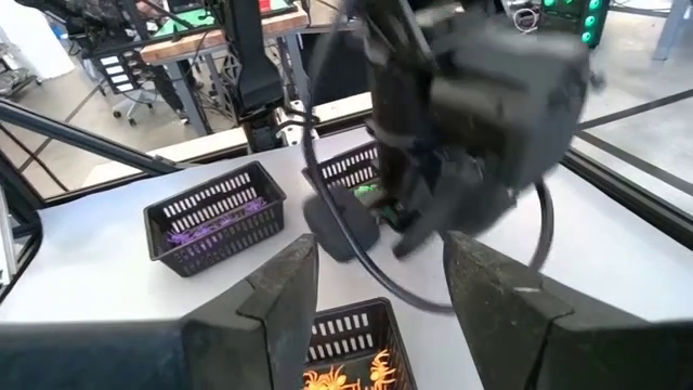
[request] Depth to the point at (49, 272), please. No need to be exact.
[reply] 45cm
[request] the depth at the point at (497, 348)? No need to be exact.
[reply] 8cm
[request] Check which of the point at (394, 297) and the point at (488, 288) is farther from the camera.
[reply] the point at (394, 297)
[request] Which object has the greater depth, the point at (624, 261) or the point at (70, 27)?
[reply] the point at (70, 27)
[request] is the point at (483, 107) closer than 8cm to the camera
(yes/no)
[reply] no
